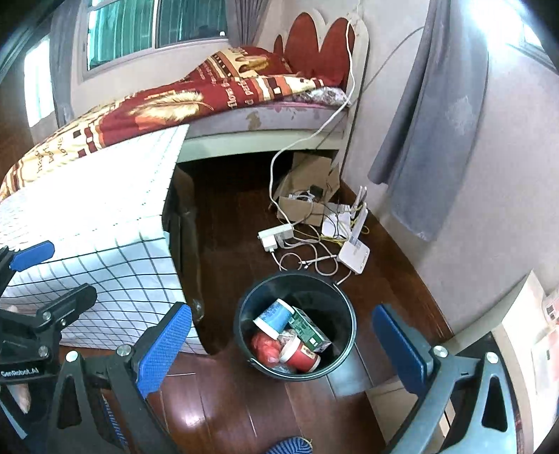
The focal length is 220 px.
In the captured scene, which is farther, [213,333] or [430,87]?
[213,333]

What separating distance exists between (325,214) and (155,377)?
3.109 feet

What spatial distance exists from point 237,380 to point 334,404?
281mm

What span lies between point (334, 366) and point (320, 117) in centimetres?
90.3

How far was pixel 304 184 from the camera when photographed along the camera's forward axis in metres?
1.108

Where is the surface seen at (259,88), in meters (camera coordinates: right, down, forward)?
(-0.077, -0.542, 0.717)

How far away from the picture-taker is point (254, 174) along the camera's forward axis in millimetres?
1261

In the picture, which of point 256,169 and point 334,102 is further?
point 256,169

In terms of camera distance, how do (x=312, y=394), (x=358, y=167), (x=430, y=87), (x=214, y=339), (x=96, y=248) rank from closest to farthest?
(x=96, y=248)
(x=430, y=87)
(x=312, y=394)
(x=214, y=339)
(x=358, y=167)

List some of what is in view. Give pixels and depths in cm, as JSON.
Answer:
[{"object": "red cup", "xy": [302, 355], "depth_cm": 41.6}, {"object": "red crumpled wrapper", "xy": [266, 348], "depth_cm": 44.0}, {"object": "blue-and-white paper cup", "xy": [274, 316], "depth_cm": 47.5}, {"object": "green carton", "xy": [309, 328], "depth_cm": 46.8}, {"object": "black trash bucket", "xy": [344, 316], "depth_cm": 42.5}]

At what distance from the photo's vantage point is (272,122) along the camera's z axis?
811mm

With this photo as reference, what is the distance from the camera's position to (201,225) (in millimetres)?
921

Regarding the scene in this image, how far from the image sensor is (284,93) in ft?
2.448

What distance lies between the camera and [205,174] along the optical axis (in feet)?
4.098

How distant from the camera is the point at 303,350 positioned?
425 millimetres

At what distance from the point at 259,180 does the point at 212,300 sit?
0.757 metres

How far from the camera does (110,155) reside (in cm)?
50.6

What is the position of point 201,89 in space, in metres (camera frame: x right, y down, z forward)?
(-0.304, -0.542, 0.685)
